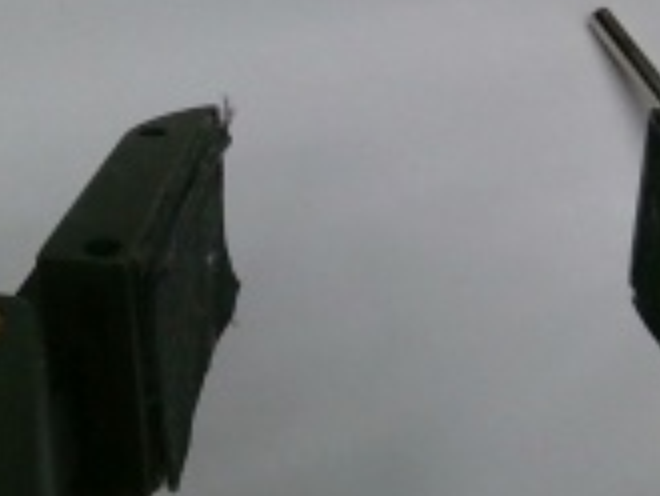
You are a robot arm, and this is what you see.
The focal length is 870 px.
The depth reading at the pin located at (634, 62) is 208 mm.
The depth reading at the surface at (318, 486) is 159 mm.
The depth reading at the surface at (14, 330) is 73 mm.
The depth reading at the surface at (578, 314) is 183 mm.
